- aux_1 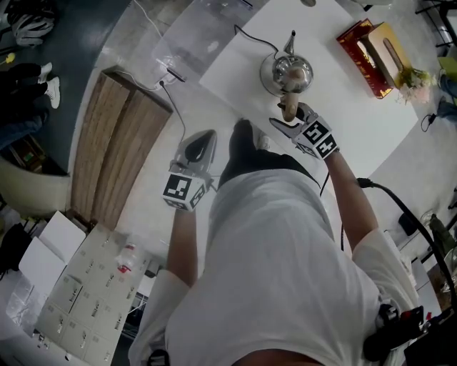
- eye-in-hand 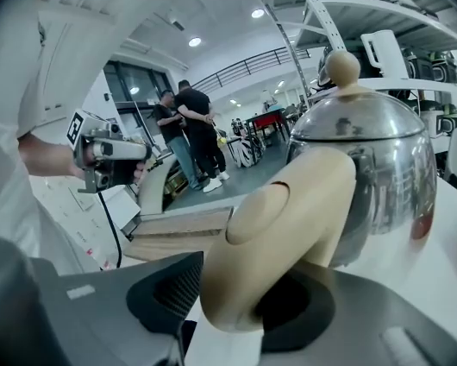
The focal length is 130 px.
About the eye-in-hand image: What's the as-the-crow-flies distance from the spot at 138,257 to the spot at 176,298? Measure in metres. 1.94 m
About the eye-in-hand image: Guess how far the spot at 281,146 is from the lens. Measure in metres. 2.62 m
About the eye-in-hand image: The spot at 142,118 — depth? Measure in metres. 3.45 m
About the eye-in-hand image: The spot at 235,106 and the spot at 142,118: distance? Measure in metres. 4.26 m
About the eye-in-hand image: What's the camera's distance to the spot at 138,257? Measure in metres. 1.35 m
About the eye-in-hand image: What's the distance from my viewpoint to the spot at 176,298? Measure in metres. 0.06 m
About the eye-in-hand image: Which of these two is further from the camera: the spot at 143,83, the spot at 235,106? the spot at 235,106
